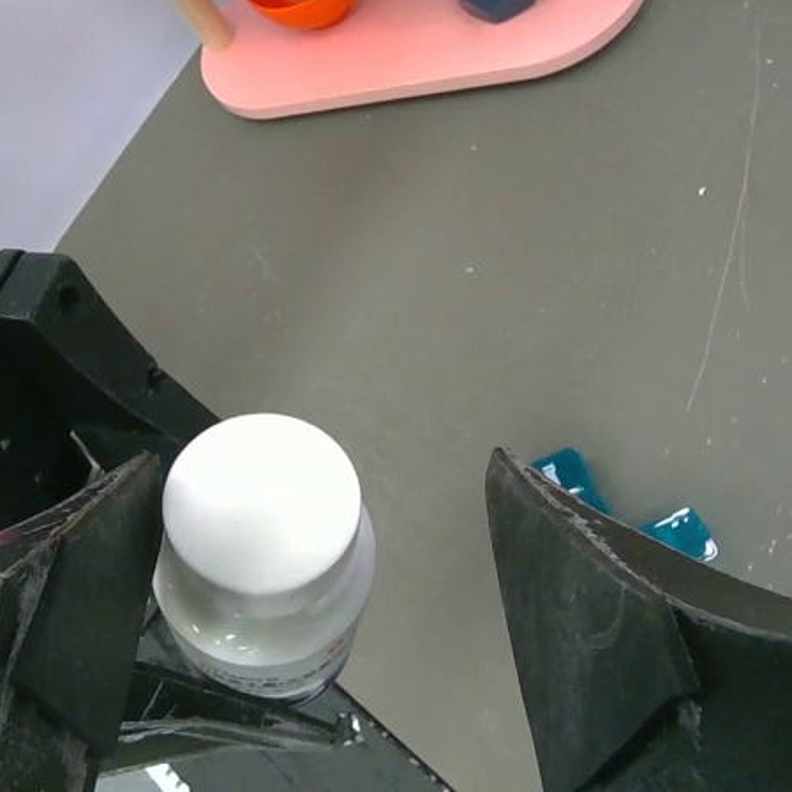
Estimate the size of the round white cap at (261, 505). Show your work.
Physical size: about 3.8 cm
Endpoints: (164, 505), (360, 505)
Apparent size = 360 - 164 = 196 px
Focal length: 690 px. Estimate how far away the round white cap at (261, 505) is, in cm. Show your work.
Depth = focal length * physical size / apparent size = 690 * 3.8 / 196 = 13.4 cm
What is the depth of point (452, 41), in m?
0.547
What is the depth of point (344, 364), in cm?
52.0
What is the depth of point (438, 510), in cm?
45.5
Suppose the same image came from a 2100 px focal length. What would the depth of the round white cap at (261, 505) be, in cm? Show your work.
Depth = focal length * physical size / apparent size = 2100 * 3.8 / 196 = 40.7 cm
